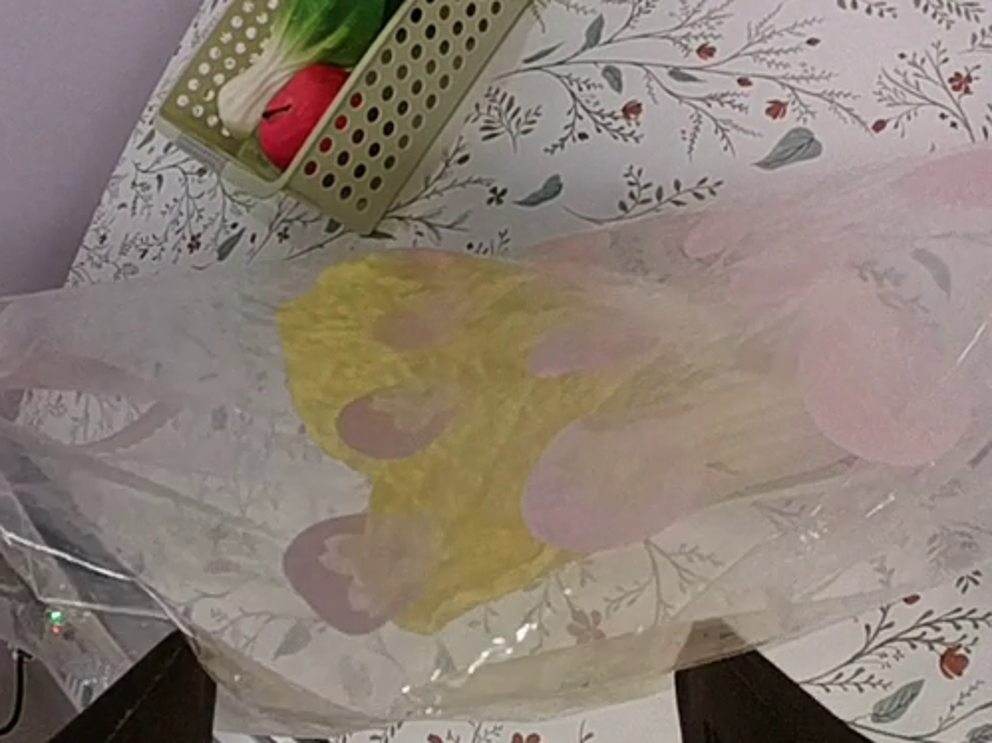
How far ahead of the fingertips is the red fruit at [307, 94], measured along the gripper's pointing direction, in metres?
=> approx. 0.339 m
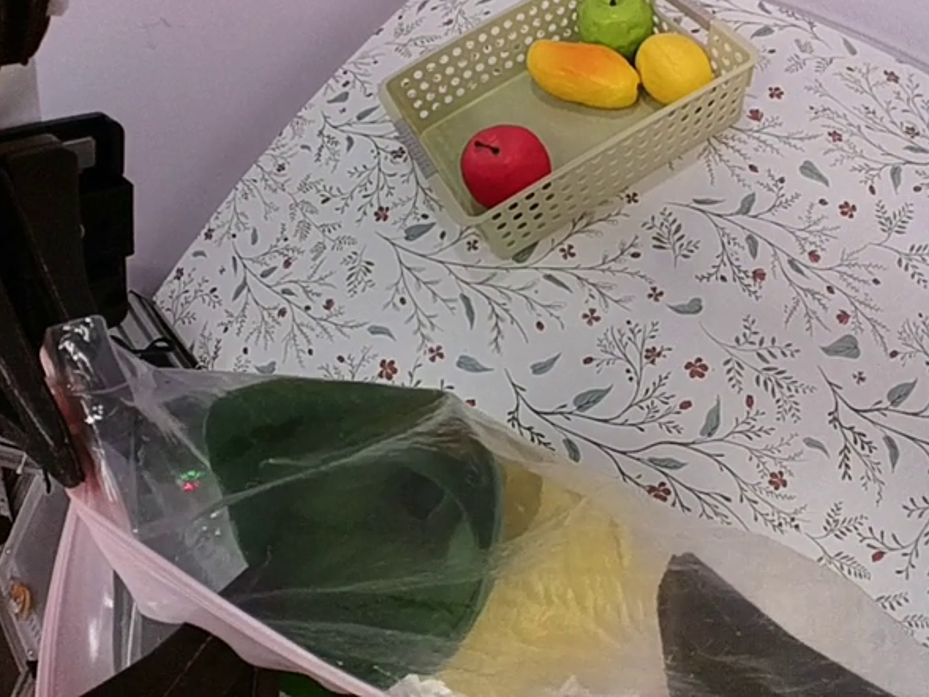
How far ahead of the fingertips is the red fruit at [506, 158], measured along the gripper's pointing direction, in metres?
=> approx. 0.369 m
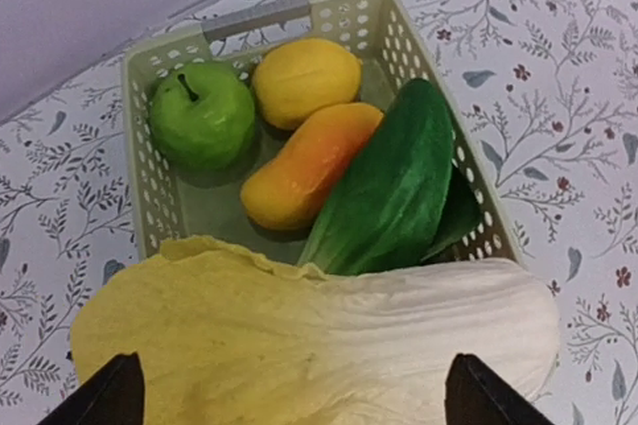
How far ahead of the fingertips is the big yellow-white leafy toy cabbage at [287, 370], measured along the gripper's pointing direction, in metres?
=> approx. 0.043 m
